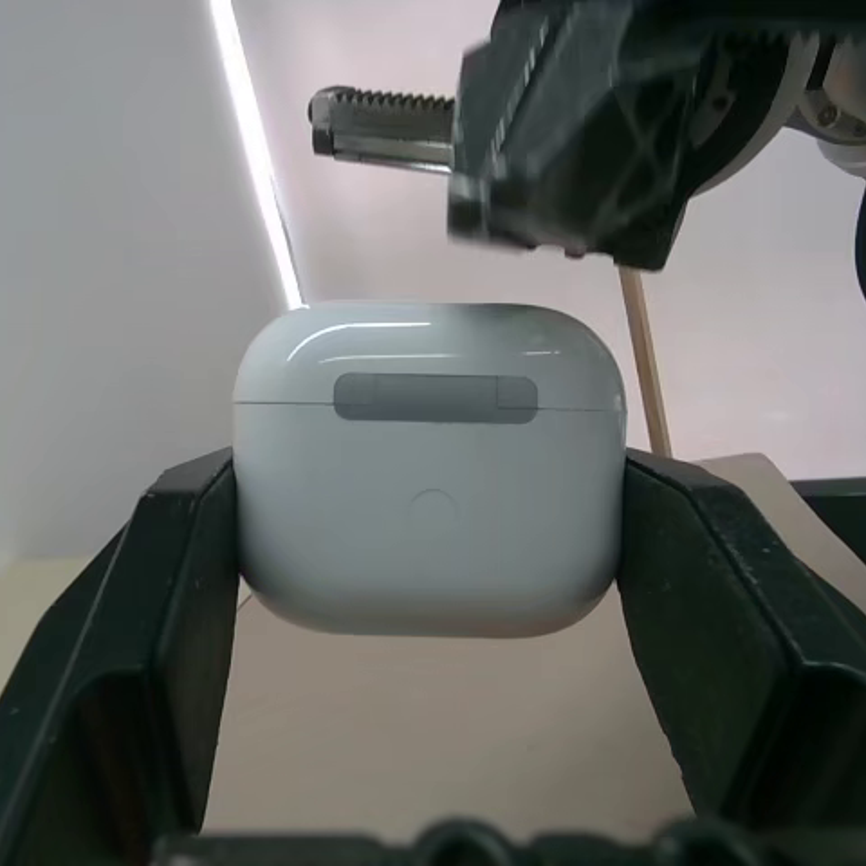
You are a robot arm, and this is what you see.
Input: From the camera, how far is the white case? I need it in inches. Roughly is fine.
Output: 3
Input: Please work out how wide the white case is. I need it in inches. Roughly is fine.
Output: 2
